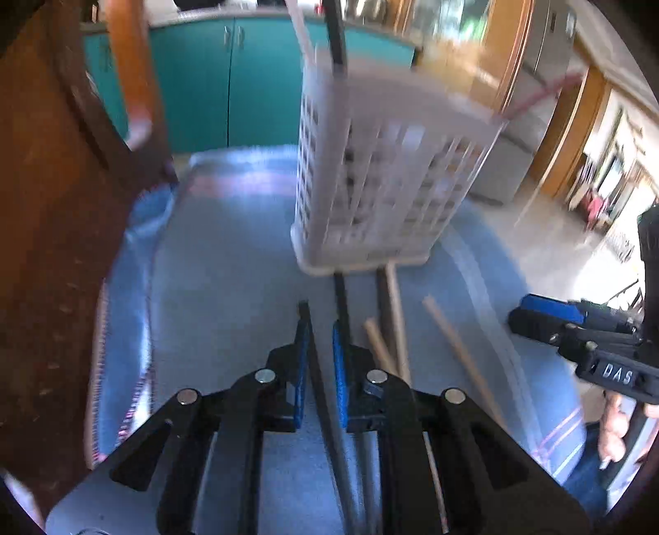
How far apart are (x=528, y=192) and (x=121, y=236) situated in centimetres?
311.9

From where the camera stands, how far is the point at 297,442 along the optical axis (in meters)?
0.118

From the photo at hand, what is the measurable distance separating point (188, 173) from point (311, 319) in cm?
20.2

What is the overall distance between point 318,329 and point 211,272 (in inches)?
3.48

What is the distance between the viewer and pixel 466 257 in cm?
23.7

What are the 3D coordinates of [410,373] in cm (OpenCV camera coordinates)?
(6.3, 7.5, 15.5)

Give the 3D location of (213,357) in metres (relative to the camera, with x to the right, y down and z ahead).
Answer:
(-0.065, 0.057, 0.138)

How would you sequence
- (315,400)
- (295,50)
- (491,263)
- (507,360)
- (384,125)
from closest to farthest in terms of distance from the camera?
(384,125) → (315,400) → (507,360) → (491,263) → (295,50)

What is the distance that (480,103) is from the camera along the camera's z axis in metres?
0.594

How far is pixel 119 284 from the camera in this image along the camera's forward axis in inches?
5.69

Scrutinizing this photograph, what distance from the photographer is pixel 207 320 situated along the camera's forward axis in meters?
0.152

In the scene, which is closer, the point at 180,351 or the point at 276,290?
the point at 180,351

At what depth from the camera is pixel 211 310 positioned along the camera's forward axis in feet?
0.517

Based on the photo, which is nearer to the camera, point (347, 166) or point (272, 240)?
point (347, 166)

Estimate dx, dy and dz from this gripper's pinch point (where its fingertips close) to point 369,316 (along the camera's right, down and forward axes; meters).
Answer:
(0.037, 0.003, 0.053)

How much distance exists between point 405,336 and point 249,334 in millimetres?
111

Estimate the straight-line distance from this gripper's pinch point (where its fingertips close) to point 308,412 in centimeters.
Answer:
5.3

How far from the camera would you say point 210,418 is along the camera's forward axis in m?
0.061

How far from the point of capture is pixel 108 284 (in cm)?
14.1

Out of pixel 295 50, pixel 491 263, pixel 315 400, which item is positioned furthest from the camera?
pixel 295 50

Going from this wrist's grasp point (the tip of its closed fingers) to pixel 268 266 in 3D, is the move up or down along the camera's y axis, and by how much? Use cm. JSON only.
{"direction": "up", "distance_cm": 3.4}

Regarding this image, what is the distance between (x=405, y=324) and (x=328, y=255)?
79 millimetres

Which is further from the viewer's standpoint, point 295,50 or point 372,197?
point 295,50

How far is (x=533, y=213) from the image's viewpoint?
5.310 ft

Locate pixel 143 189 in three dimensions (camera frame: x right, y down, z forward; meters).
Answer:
(-0.140, -0.061, 0.159)

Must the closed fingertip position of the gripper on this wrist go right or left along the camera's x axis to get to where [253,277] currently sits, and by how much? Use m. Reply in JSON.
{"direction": "left", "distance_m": 0.049}

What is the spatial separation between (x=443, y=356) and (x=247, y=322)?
0.145m
